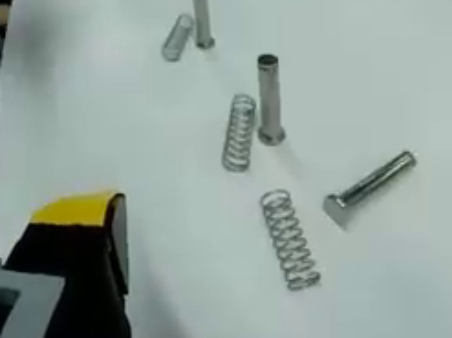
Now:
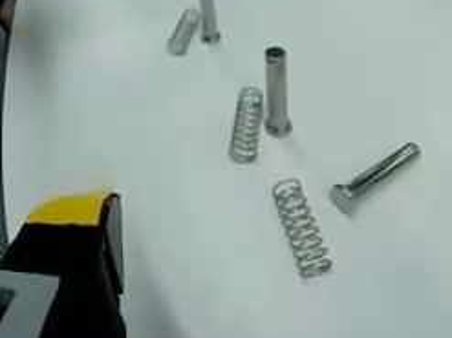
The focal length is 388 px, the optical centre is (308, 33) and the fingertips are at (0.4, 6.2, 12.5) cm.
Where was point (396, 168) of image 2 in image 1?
[392, 177]
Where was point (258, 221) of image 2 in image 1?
[249, 231]
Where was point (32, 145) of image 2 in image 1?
[27, 149]
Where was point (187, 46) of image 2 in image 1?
[181, 52]
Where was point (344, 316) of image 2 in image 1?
[334, 328]
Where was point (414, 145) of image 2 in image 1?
[410, 153]
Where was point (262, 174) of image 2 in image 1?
[255, 183]
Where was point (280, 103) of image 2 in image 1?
[273, 111]
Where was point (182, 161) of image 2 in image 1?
[173, 169]
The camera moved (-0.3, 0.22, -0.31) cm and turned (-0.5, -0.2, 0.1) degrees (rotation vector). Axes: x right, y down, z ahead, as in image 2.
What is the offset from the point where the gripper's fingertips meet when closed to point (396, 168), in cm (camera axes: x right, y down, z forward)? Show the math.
Match in image 1: (392, 177)
Lens distortion: too large to triangulate
Estimated depth ≈ 20.8 cm
Right of the camera ≈ 5.0 cm
Down from the camera ≈ 7.7 cm
Offset = (right, down, depth) - fingertips = (5.0, 7.7, 20.8) - (0.4, 6.2, 12.5) = (4.6, 1.5, 8.3) cm
Would the fingertips close on that exact spot? no
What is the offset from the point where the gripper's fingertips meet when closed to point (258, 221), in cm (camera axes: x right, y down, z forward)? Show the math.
Match in image 1: (249, 231)
Lens distortion: too large to triangulate
Estimated depth ≈ 17.7 cm
Right of the camera ≈ -2.5 cm
Down from the camera ≈ 9.5 cm
Offset = (right, down, depth) - fingertips = (-2.5, 9.5, 17.7) - (0.4, 6.2, 12.5) = (-2.9, 3.3, 5.2) cm
Would the fingertips close on that exact spot? no
